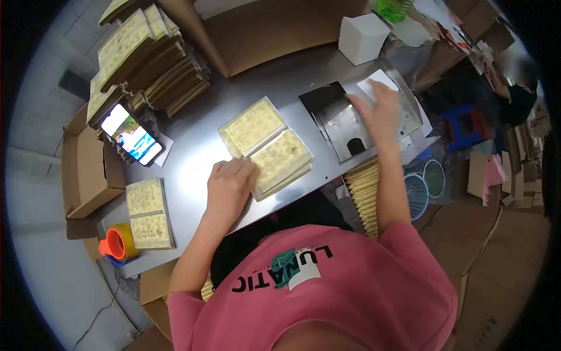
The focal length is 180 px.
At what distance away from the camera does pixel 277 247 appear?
33.2 centimetres

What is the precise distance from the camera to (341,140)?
53.7 centimetres

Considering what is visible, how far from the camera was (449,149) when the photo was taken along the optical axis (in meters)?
1.048

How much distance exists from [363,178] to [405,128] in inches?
7.04

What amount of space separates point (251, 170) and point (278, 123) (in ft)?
0.356

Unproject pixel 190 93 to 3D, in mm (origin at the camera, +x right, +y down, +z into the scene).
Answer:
(-201, -186, 333)

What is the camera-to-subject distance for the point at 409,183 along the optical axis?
0.986m

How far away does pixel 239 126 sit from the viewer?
340 mm

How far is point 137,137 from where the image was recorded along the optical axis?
0.946 feet

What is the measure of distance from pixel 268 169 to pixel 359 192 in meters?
0.269

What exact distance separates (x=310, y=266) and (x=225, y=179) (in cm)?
18.5

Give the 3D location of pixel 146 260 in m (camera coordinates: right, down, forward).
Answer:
(-0.345, 0.215, 0.326)

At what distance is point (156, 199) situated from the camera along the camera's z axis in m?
0.330

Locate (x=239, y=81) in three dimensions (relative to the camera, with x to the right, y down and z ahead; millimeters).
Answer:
(-102, -233, 389)

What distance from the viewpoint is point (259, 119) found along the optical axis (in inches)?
13.47

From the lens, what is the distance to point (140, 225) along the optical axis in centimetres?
32.1
